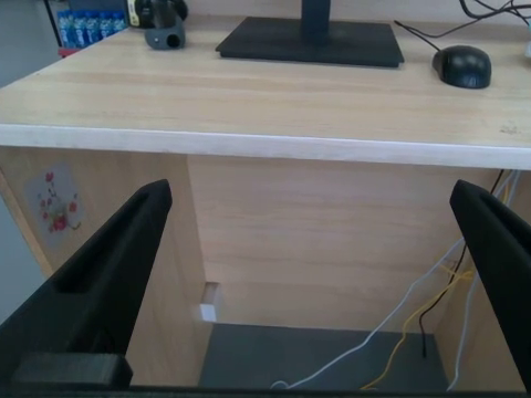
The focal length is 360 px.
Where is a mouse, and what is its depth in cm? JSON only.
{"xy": [460, 61], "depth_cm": 37.9}
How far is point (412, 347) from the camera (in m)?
1.137
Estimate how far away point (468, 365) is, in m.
0.961
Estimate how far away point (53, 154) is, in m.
0.379
